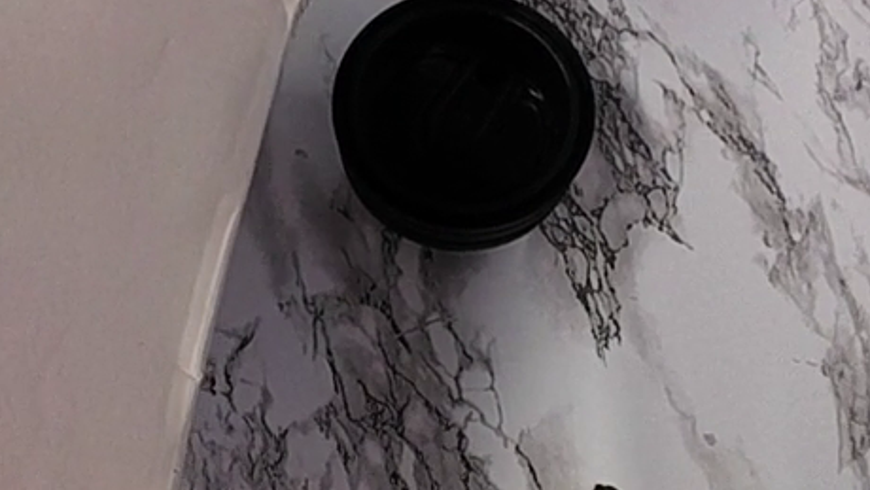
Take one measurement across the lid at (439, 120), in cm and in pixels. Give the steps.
Physical span ≈ 8.8 cm
Endpoints: (333, 120), (592, 120)
Apparent span = 592 − 333 = 259 px
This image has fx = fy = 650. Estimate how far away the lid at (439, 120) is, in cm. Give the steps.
Distance = focal length × physical span ÷ apparent span = 650 × 8.8 ÷ 259 = 22.1 cm
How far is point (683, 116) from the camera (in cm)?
26.1
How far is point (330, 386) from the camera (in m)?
0.236
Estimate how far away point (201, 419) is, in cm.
23.5
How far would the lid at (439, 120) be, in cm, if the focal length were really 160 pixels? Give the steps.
Distance = focal length × physical span ÷ apparent span = 160 × 8.8 ÷ 259 = 5.4 cm
